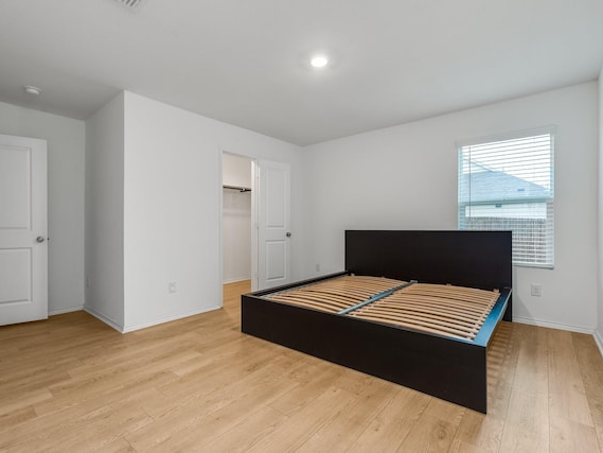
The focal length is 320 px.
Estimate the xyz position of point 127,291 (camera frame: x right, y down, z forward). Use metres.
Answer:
(-1.63, 0.61, 2.98)

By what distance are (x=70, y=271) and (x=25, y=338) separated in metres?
1.08

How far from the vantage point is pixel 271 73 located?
2.70 meters

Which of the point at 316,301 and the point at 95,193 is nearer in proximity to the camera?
the point at 316,301

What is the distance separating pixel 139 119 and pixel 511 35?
3114 mm

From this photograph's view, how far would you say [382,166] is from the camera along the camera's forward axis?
14.0 ft

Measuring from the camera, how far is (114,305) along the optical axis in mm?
3111

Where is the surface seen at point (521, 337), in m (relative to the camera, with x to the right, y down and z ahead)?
(1.91, 0.97, 2.87)

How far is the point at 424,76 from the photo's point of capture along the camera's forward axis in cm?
280

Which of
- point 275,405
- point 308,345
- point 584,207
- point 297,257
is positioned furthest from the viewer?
point 297,257

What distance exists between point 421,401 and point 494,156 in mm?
2713

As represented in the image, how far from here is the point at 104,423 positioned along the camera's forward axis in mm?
1591

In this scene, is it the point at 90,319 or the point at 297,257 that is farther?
the point at 297,257

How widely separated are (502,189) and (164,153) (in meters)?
3.51

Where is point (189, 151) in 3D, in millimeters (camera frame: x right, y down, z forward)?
(-1240, -829, 3515)

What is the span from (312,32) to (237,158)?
372 centimetres

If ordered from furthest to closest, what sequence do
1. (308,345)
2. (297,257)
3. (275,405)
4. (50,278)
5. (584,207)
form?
(297,257)
(50,278)
(584,207)
(308,345)
(275,405)

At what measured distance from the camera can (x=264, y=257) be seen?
450 centimetres

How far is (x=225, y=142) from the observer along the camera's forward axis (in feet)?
12.9

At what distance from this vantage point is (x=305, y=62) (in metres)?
2.51

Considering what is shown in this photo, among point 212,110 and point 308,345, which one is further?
point 212,110

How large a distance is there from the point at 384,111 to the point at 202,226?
7.91 ft

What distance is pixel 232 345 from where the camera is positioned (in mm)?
2628
